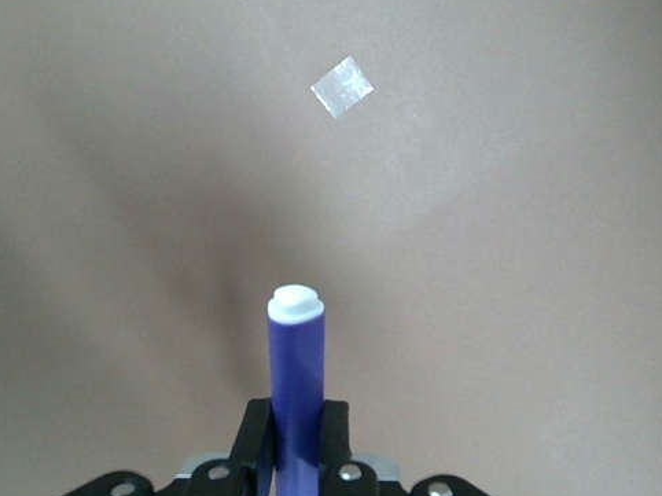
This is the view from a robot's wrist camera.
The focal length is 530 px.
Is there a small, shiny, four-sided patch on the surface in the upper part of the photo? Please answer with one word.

Yes

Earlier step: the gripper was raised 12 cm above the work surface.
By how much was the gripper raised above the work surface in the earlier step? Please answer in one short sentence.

The gripper was raised 12 cm above the work surface.

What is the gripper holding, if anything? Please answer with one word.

Marker

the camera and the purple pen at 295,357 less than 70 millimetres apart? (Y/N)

N.

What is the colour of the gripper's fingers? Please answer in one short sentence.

The gripper's fingers are black.

